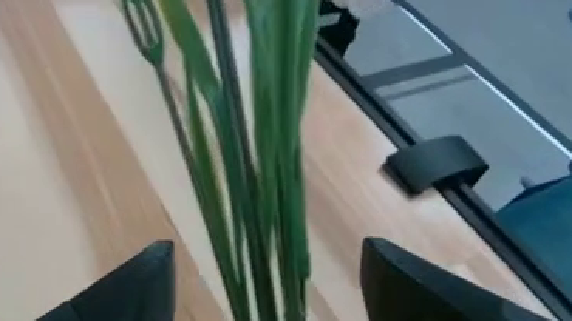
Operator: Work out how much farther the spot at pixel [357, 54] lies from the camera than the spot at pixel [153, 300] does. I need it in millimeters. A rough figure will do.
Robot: Roughly 1893 mm.
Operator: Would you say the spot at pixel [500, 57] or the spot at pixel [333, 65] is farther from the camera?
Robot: The spot at pixel [500, 57].
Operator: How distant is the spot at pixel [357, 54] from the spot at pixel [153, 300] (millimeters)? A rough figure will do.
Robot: Roughly 1962 mm.
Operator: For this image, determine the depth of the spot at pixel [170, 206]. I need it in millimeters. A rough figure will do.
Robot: Roughly 233 mm.
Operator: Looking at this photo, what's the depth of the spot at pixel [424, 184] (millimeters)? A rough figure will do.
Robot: Roughly 277 mm.
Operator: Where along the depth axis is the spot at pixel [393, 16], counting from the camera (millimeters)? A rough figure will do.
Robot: Roughly 2244 mm.
